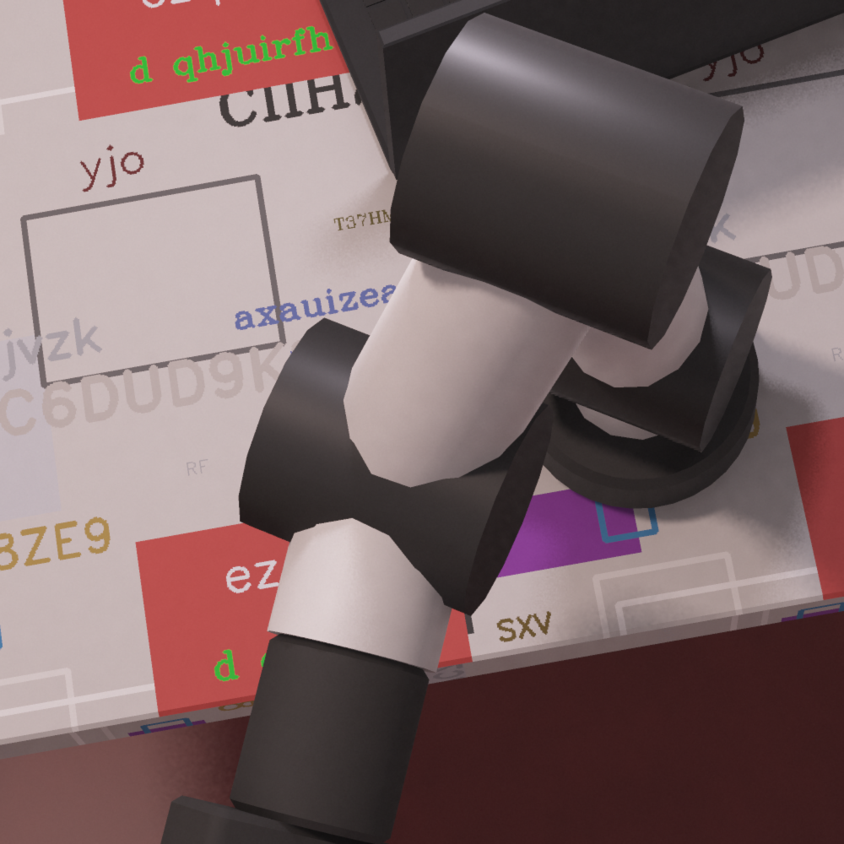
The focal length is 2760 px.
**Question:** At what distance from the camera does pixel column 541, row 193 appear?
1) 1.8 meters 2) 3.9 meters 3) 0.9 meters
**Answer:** 3

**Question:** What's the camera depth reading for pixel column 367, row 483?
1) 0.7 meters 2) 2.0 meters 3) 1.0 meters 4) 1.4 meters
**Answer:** 3

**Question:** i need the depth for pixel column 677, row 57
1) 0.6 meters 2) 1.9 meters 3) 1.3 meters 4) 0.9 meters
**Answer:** 3

